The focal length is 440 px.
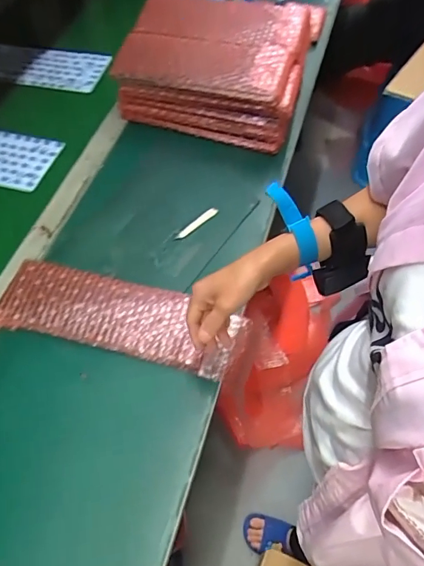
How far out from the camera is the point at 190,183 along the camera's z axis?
70.8 centimetres

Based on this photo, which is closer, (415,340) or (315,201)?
(415,340)

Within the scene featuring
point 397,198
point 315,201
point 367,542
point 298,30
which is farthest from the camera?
point 315,201

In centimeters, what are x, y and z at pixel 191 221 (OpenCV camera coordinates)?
(-3.1, -9.2, 67.5)

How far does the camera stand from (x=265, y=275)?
443 mm

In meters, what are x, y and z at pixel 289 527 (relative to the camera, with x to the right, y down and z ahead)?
(0.193, 0.612, 1.063)

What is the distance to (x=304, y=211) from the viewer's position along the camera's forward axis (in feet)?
6.345

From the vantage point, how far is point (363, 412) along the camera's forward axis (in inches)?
14.49

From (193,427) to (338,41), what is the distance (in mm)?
1342

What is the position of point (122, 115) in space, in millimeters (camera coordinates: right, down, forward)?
(-160, -297, 803)

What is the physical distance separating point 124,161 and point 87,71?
1.051 feet

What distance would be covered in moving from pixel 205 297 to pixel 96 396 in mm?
285

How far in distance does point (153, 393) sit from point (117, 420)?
0.065 m

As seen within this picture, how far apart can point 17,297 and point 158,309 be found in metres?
0.195

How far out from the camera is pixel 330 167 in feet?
6.387

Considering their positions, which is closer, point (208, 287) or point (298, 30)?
point (208, 287)

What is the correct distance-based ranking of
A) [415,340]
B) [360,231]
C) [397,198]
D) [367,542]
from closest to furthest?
[415,340] < [397,198] < [367,542] < [360,231]

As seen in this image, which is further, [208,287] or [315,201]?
[315,201]

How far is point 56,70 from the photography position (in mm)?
938

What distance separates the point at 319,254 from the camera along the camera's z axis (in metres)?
0.449

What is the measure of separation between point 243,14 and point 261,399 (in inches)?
35.01

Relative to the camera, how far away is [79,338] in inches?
21.98

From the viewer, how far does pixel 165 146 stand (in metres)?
0.774
